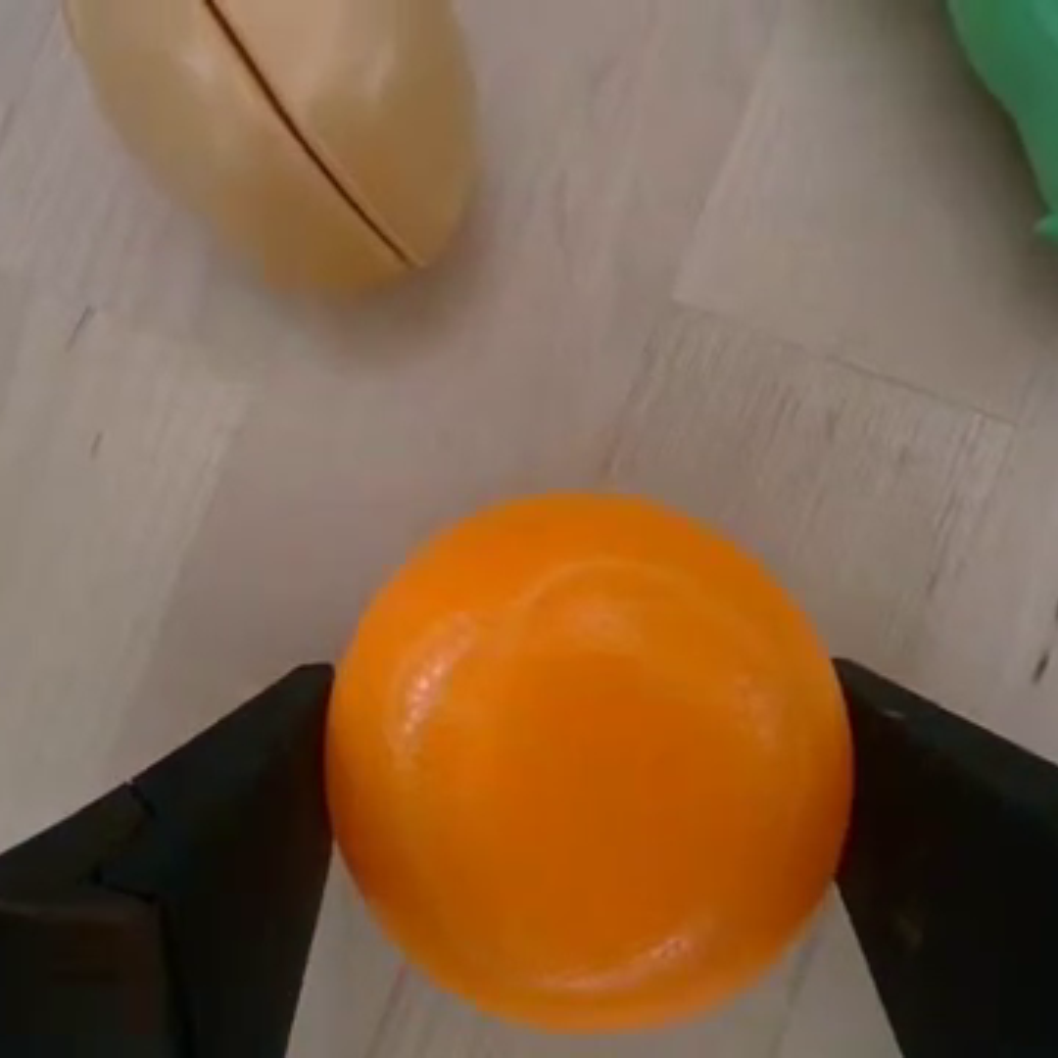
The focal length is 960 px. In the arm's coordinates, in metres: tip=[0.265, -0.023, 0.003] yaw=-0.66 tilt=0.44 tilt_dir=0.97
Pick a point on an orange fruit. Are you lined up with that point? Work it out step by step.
Orange fruit: at (592, 736)
Where the gripper would land: (549, 704)
Offset right in the image ≈ 0.002 m
Offset up in the image ≈ -0.001 m
Image right, in the arm's axes = (cos(yaw), sin(yaw)) = (cos(-0.66), sin(-0.66)) = (0.790, -0.613)
Image up, in the arm's axes = (-sin(yaw), cos(yaw)) = (0.613, 0.790)
Move = offset right · image right + offset up · image up = 0.002 · (0.790, -0.613) + (-0.001) · (0.613, 0.790) = (0.001, -0.002) m
Goal = tip + move = (0.265, -0.023) + (0.001, -0.002) = (0.266, -0.025) m
Distance to move = √(0.001² + (-0.002)²) = 0.002 m
Lined up (within 0.02 m)? 0.002 < 0.02, so yes
